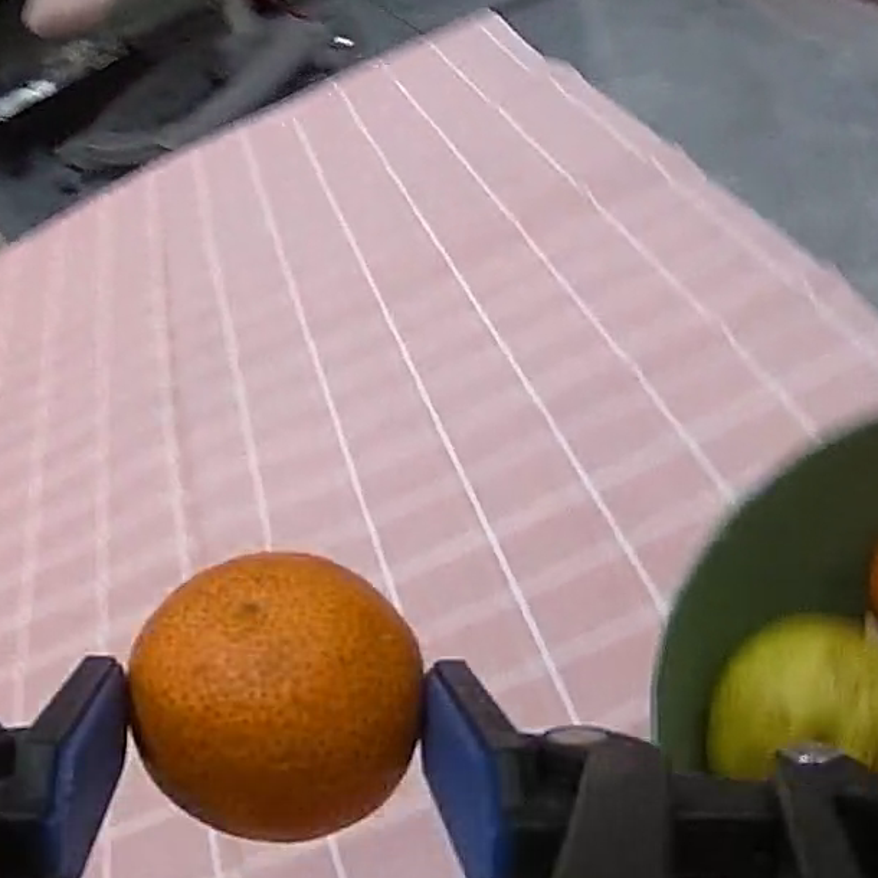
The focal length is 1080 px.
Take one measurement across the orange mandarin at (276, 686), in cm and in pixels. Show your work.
True span ≈ 3.7 cm
Edge pixels: (276, 551), (276, 842)
Span in pixels = 842 - 551 = 291 px
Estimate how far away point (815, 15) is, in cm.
156.1
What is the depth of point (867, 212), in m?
1.140
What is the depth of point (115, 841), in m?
0.406
